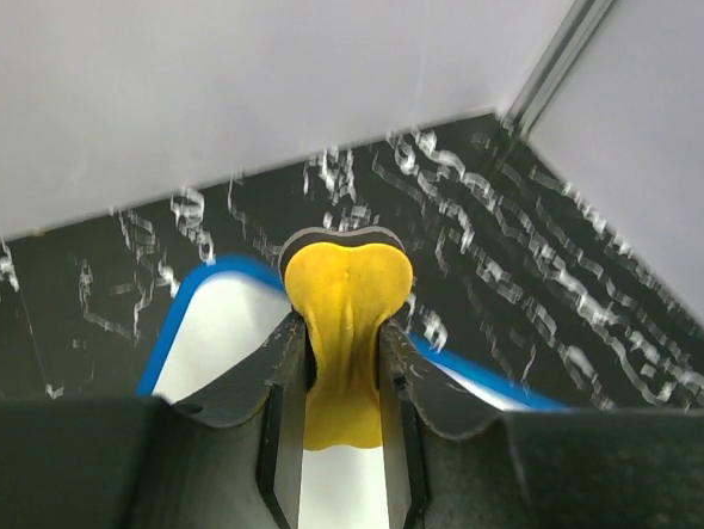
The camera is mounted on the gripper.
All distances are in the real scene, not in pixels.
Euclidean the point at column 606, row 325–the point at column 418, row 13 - 31.4cm
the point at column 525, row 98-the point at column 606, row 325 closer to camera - The point at column 606, row 325
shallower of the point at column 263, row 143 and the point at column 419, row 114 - The point at column 263, row 143
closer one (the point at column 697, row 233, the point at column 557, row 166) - The point at column 697, row 233
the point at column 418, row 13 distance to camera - 38.1cm
